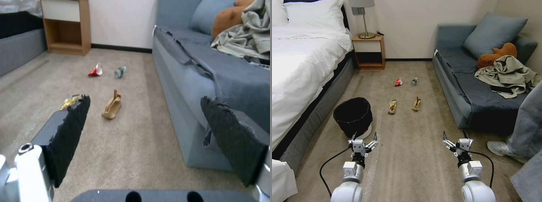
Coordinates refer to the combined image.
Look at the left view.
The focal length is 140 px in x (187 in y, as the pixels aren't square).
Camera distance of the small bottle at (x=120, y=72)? 114 centimeters.
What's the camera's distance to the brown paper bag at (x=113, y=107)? 78 centimeters.
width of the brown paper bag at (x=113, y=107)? 7 centimeters.
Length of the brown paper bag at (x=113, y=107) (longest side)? 15 centimeters.
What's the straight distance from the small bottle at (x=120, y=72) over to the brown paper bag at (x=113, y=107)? 42 centimeters.
